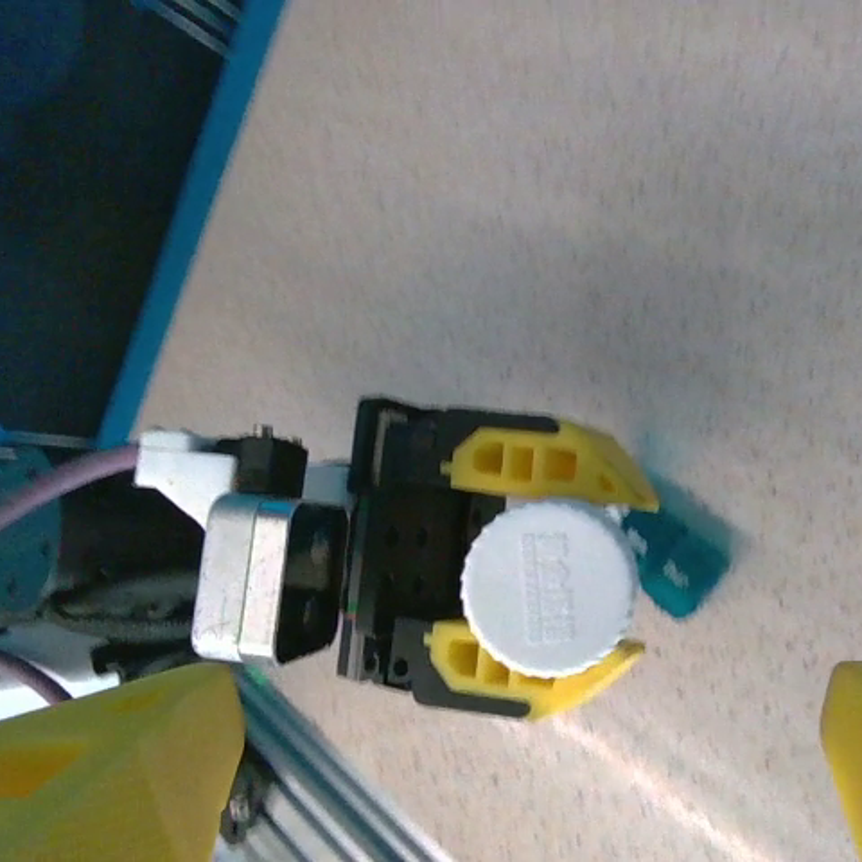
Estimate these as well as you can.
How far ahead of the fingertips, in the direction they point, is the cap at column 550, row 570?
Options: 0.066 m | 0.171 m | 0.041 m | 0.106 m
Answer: 0.066 m
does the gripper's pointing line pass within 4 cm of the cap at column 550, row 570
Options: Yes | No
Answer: Yes
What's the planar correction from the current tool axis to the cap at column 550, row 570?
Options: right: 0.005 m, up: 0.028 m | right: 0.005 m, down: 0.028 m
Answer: right: 0.005 m, down: 0.028 m
